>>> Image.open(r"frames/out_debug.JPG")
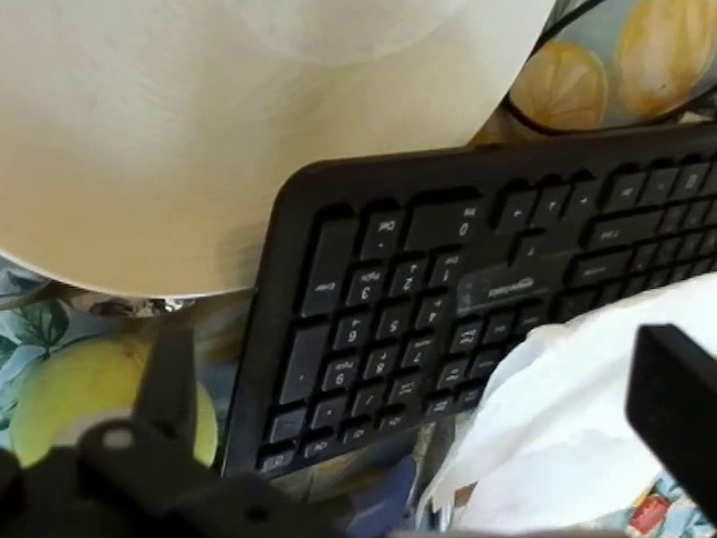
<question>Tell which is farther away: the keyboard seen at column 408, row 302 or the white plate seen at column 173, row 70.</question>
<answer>keyboard</answer>
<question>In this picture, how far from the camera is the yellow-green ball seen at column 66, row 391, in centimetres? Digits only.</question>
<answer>22.8</answer>
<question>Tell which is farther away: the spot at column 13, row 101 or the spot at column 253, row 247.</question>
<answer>spot at column 253, row 247</answer>
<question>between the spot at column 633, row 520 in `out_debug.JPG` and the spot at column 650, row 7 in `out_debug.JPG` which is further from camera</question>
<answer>spot at column 633, row 520 in `out_debug.JPG`</answer>
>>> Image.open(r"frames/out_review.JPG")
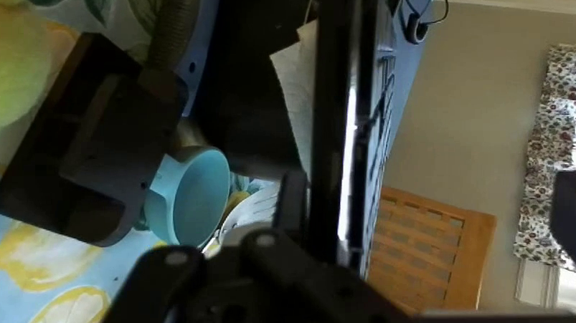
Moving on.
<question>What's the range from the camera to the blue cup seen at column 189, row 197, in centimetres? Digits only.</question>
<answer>35.1</answer>
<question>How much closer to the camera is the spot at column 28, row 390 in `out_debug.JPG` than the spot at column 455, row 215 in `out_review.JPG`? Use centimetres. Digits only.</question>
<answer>123.2</answer>
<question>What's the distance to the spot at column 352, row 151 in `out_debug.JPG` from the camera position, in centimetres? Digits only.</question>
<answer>27.4</answer>
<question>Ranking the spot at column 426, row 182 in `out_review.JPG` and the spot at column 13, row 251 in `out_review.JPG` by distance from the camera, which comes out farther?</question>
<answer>spot at column 426, row 182 in `out_review.JPG`</answer>
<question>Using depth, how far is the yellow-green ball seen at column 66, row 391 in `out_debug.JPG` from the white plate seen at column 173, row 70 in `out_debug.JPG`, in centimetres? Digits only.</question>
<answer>9.8</answer>
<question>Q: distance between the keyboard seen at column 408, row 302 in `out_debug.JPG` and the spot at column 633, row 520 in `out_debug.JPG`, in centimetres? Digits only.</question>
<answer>47.6</answer>
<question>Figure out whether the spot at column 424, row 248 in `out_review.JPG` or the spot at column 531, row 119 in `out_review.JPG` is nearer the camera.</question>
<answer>spot at column 424, row 248 in `out_review.JPG`</answer>
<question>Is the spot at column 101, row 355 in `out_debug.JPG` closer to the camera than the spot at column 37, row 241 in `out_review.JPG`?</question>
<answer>yes</answer>
